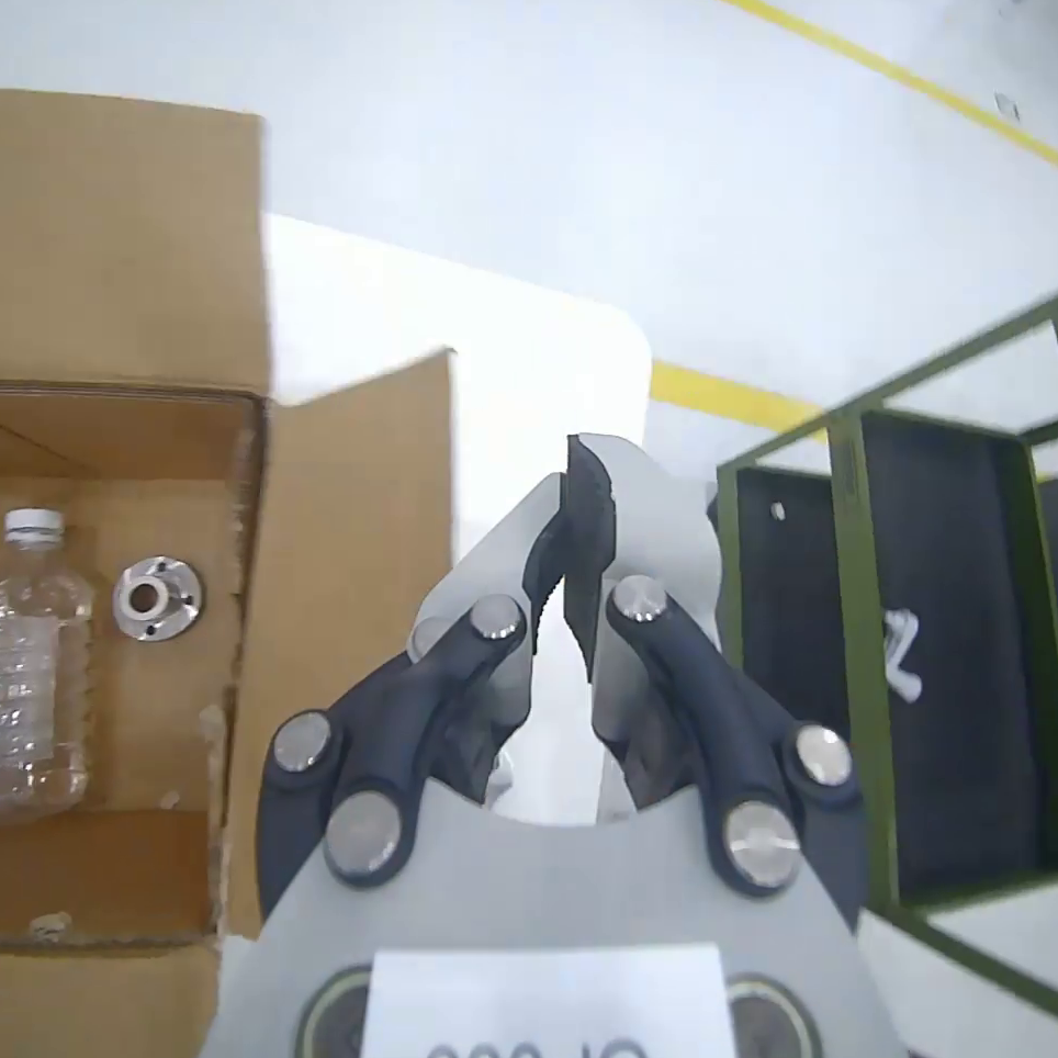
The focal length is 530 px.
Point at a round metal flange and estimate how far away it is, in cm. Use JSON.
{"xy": [157, 599], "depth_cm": 33.9}
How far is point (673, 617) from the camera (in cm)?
8.2
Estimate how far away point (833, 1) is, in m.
1.82
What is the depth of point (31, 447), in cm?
27.5
